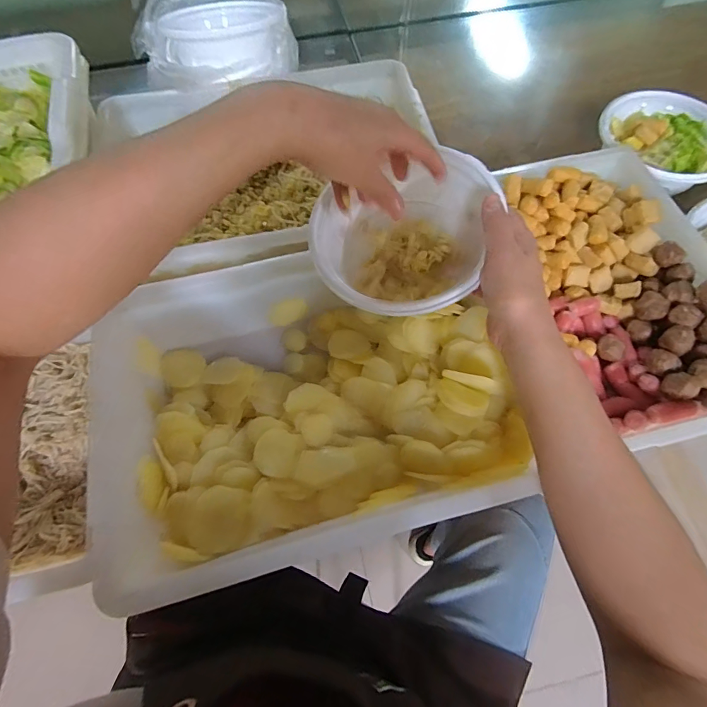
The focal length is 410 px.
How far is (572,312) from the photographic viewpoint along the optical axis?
1.427 ft

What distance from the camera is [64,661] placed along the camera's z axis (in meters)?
0.472

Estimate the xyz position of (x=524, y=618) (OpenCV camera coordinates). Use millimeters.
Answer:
(223, 345, 528)

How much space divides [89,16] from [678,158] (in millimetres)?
1119

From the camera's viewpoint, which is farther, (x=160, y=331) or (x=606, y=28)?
(x=606, y=28)

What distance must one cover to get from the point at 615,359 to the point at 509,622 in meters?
0.360

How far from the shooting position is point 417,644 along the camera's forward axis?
0.508m

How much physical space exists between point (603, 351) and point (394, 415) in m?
0.226

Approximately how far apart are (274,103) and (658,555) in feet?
1.189

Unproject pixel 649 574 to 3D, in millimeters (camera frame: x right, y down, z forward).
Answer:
(186, 139, 256)

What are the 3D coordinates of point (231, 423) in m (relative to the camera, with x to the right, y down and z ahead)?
(-0.122, 0.071, 0.407)

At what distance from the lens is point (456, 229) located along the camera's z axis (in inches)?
15.55

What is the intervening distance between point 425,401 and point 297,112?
27.5 cm

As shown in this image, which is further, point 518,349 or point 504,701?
point 504,701

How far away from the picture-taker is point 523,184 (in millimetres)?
455

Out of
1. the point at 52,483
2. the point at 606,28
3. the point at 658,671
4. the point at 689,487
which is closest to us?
the point at 658,671

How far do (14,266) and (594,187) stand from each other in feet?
1.829

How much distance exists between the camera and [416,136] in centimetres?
31.4

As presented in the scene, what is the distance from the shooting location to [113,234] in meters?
0.213

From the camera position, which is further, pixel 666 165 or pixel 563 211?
pixel 666 165

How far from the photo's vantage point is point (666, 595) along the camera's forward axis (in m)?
0.251

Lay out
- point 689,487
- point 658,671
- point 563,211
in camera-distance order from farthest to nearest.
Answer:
point 689,487 → point 563,211 → point 658,671

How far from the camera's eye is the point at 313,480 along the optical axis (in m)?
0.377
